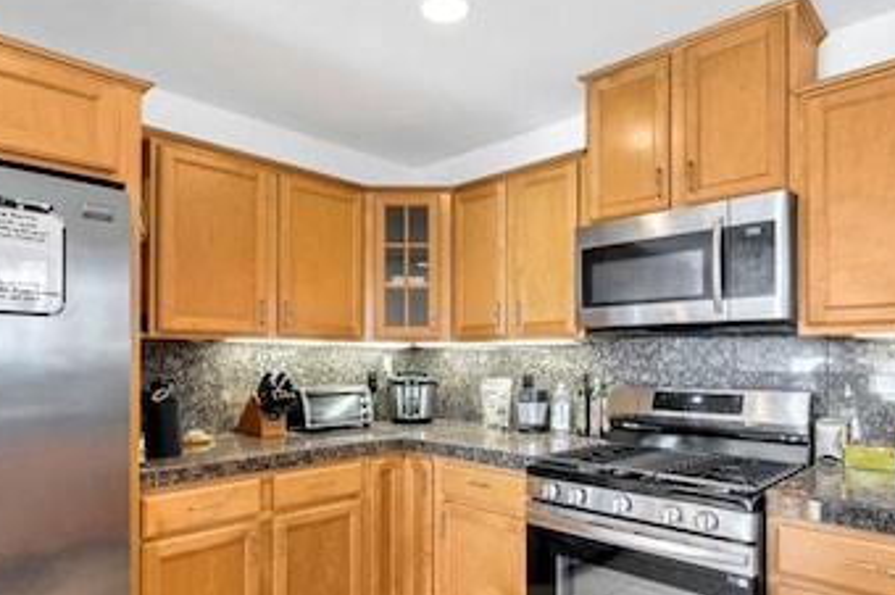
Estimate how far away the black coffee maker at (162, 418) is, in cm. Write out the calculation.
Edges: (158, 378), (164, 459)
True size ≈ 30.4 cm
Apparent size = √((164 − 158)² + (459 − 378)²) = 81 px
Focal length ≈ 610 px
Depth = focal length × true size ÷ apparent size = 610 × 30.4 ÷ 81 = 228.9 cm
